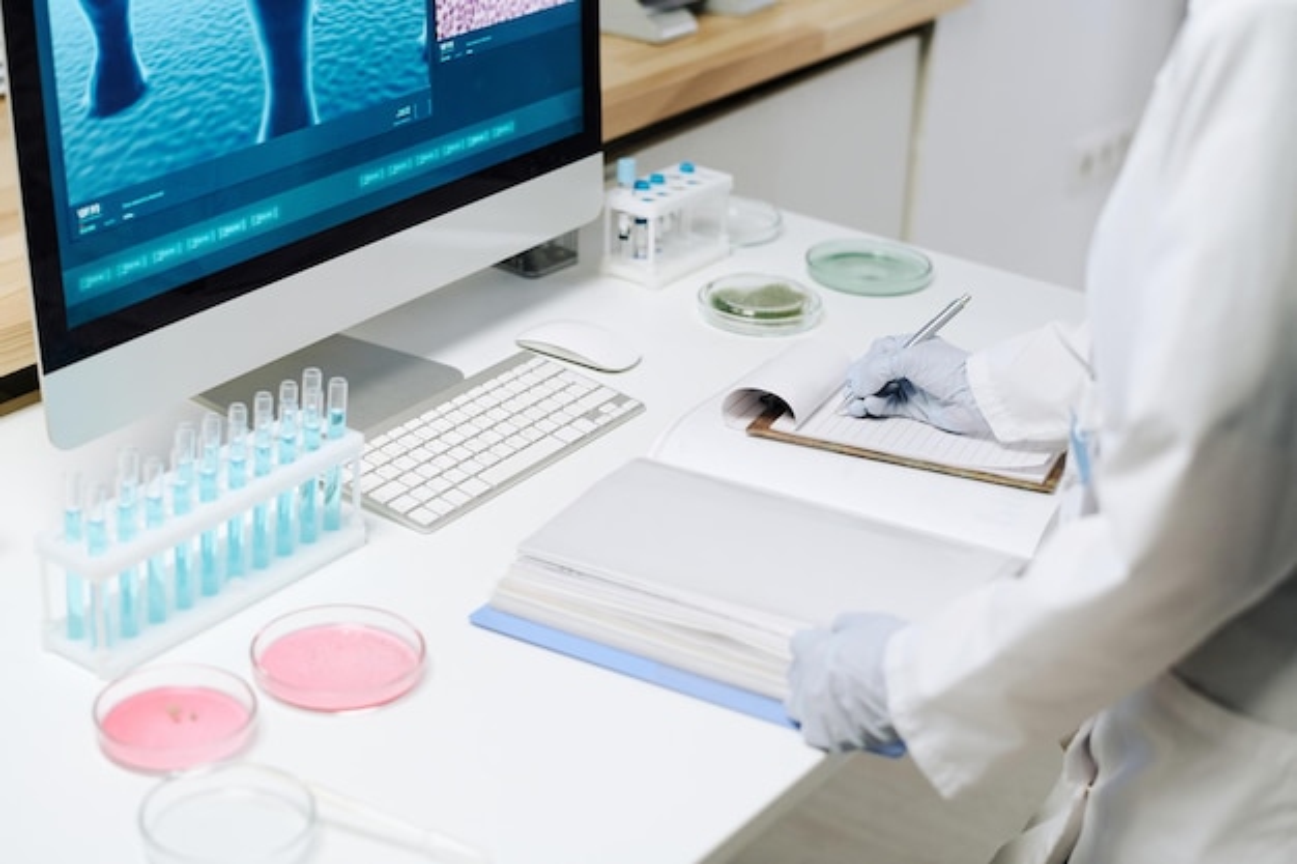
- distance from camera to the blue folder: 146 cm
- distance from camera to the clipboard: 164 cm
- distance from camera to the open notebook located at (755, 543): 152 cm
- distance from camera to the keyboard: 166 cm
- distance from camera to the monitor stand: 174 cm
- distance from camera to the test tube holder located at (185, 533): 145 cm
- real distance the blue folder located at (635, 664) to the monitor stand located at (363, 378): 37 cm
